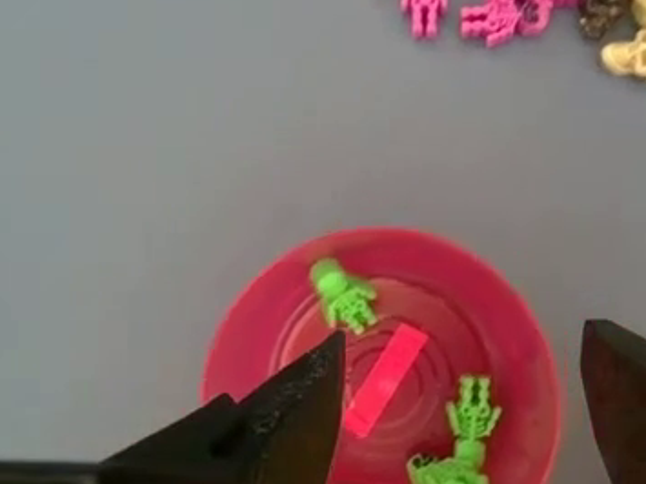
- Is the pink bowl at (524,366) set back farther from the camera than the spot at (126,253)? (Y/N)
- N
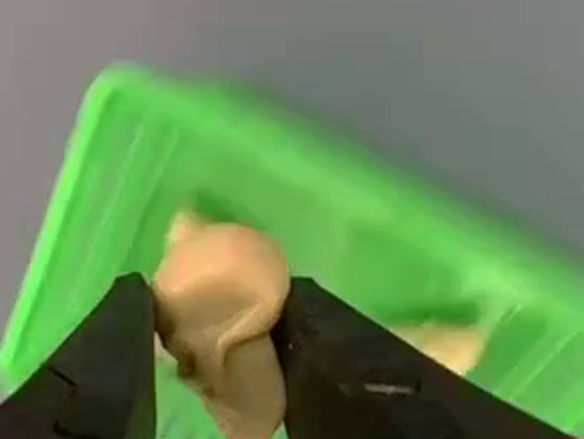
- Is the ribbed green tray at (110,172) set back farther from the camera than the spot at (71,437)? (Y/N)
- Y
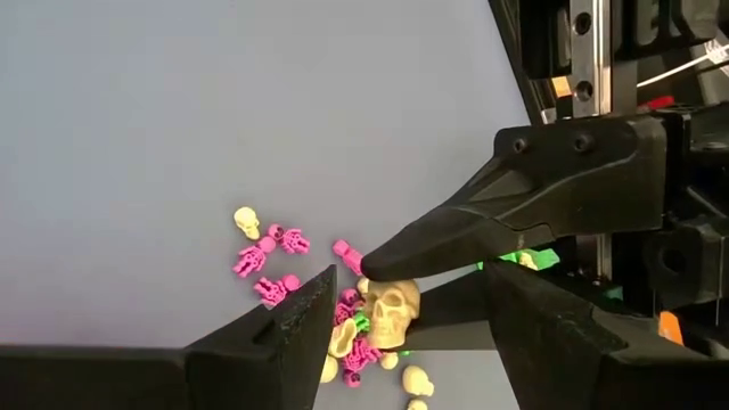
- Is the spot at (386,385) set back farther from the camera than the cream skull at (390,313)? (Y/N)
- Y
